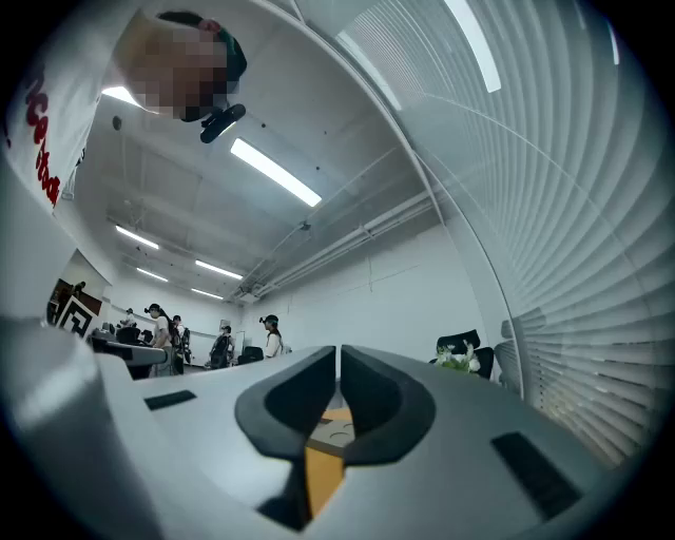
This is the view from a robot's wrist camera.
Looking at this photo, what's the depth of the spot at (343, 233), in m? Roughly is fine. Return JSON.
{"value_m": 3.3}
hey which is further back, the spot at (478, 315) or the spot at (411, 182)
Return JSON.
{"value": "spot at (411, 182)"}
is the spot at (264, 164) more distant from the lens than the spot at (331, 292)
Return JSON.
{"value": false}
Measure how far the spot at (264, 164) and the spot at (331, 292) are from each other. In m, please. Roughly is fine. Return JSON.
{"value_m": 2.3}
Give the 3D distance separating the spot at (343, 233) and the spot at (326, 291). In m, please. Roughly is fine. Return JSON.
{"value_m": 1.3}
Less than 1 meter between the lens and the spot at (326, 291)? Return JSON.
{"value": false}
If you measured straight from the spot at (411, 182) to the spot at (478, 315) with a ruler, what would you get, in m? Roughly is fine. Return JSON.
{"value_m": 2.1}
